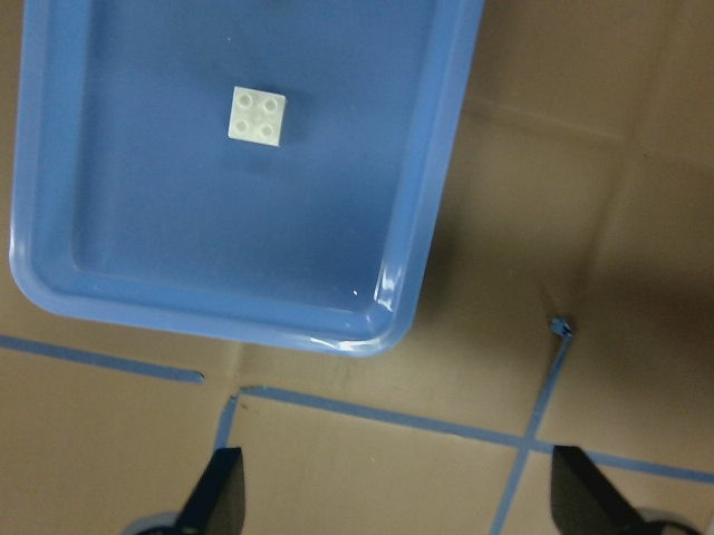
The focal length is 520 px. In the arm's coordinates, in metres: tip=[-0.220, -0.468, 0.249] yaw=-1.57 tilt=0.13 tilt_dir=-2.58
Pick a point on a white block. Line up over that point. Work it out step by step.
White block: pixel (257, 110)
Going straight down, the gripper lands at: (353, 274)
Error right in the picture ≈ -0.066 m
Error up in the picture ≈ 0.122 m
Picture right, in the arm's axes = (cos(yaw), sin(yaw)) = (cos(-1.57), sin(-1.57)) = (0.001, -1.000)
Picture up, in the arm's axes = (-sin(yaw), cos(yaw)) = (1.000, 0.001)
Move = error right · picture right + error up · picture up = -0.066 · (0.001, -1.000) + 0.122 · (1.000, 0.001) = (0.122, 0.066) m
Goal = tip + move = (-0.220, -0.468) + (0.122, 0.066) = (-0.098, -0.402) m
Length of the move = √(0.122² + 0.066²) = 0.139 m
Lined up to begin with (within 0.02 m)? 0.139 ≥ 0.02, so no
